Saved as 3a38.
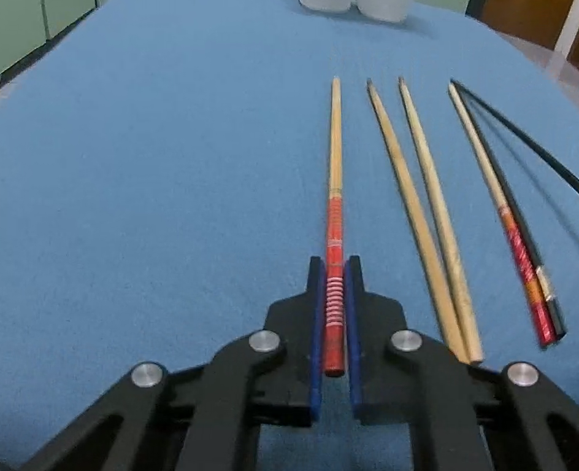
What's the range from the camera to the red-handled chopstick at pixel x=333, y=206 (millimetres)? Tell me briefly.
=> Approximately 172 mm.
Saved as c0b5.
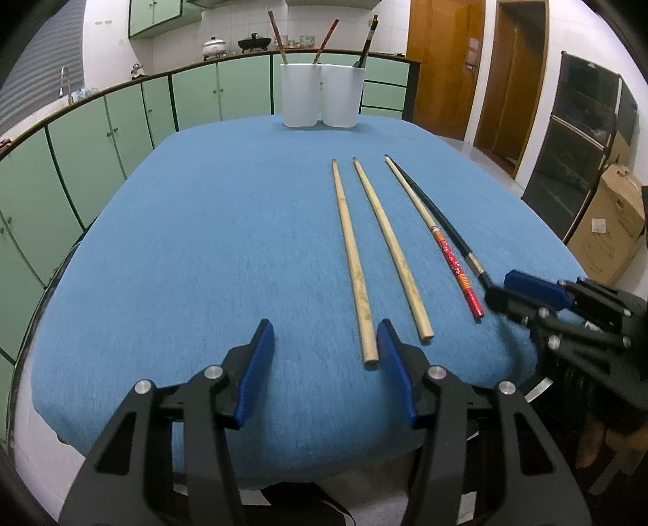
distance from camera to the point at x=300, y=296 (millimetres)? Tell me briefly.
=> 143 mm.
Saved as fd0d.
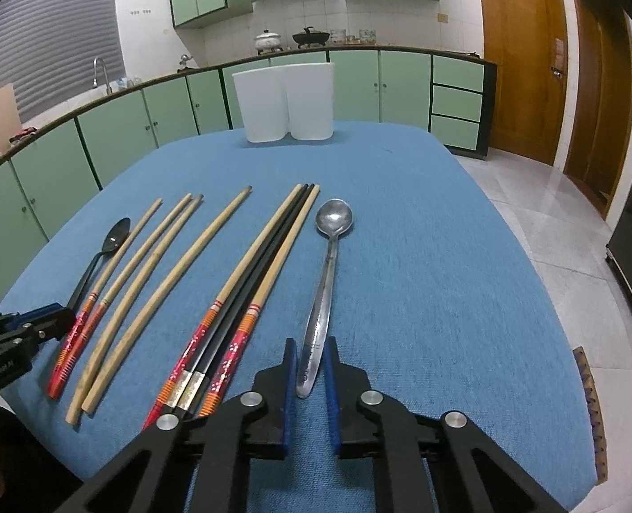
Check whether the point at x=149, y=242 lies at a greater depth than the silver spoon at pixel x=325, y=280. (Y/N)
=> Y
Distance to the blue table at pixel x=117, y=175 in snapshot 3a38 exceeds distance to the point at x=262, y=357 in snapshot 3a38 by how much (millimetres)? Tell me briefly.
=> 115 mm more distance.
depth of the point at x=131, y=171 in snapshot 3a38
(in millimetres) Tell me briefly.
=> 191 mm.
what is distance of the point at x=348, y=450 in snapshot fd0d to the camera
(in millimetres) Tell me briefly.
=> I'd estimate 57 mm.
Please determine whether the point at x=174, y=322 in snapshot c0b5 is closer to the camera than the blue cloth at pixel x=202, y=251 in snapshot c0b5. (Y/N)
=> Y
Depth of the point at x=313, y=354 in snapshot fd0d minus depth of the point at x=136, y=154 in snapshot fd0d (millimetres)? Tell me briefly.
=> Around -1211 mm, I think.
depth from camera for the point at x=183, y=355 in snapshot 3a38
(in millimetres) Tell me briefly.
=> Approximately 134 mm.
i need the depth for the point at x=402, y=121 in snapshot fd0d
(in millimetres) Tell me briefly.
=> 1761 mm.
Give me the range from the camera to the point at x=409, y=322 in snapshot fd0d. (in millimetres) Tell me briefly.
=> It's about 133 mm away.
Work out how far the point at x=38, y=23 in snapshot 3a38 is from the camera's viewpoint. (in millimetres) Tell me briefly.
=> About 1172 mm from the camera.
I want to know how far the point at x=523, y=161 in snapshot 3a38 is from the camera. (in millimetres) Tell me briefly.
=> About 232 mm.
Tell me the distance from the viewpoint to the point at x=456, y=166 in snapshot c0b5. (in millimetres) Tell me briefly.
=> Close to 315 mm.
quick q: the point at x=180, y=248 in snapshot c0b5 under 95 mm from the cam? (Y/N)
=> N
